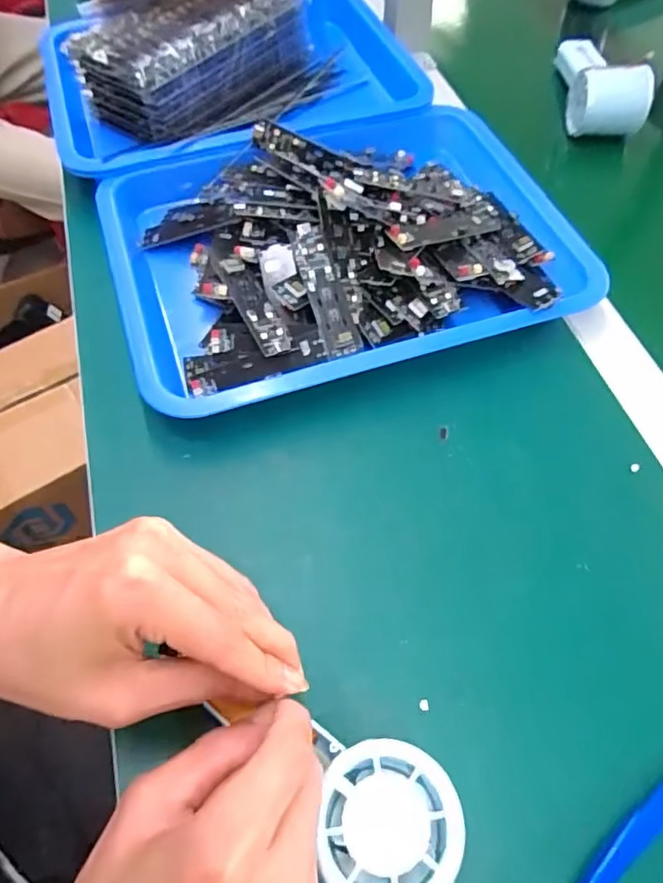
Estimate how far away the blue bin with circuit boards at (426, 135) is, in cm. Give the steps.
Endpoints: (132, 369), (595, 253)
Actual size ≈ 36.3 cm
Size in the image = √((595 − 132)² + (369 − 253)²) = 477 px
Focal length ≈ 590 px
Depth = focal length × actual size / size in the image = 590 × 36.3 / 477 = 44.9 cm
